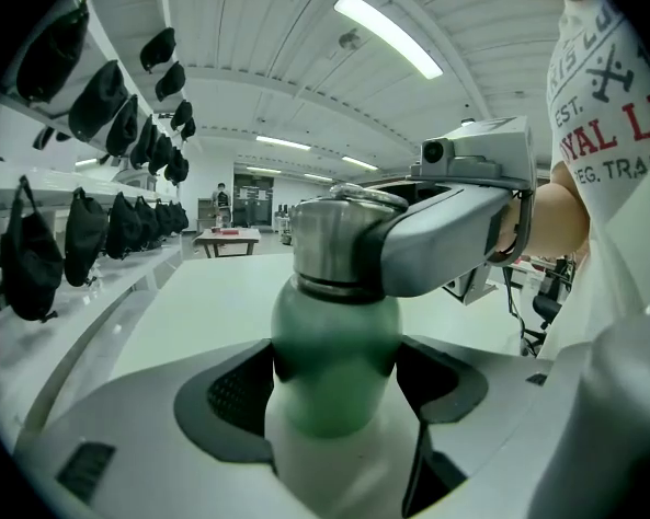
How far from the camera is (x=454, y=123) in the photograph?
6.175ft

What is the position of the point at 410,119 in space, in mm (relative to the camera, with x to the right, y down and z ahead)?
(1513, -2543, 2225)

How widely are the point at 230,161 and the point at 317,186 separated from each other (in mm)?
2777

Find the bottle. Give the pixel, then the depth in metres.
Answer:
(338, 320), 0.077 metres

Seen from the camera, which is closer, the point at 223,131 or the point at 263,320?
the point at 263,320

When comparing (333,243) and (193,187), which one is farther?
(193,187)

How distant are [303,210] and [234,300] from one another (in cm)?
24.2

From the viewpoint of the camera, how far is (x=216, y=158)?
3.825m

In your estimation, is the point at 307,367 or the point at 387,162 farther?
the point at 387,162

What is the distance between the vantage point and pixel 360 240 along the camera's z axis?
0.227 feet

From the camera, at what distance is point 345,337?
0.076m

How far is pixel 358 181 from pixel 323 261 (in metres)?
5.544

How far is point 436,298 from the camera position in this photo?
0.289 m

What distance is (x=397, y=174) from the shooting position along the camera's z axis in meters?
4.522

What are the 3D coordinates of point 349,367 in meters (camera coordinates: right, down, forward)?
(0.012, 0.057, 0.078)

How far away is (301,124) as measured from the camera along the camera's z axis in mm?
2899

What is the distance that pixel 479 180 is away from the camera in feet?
0.235

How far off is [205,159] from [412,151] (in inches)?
215.41
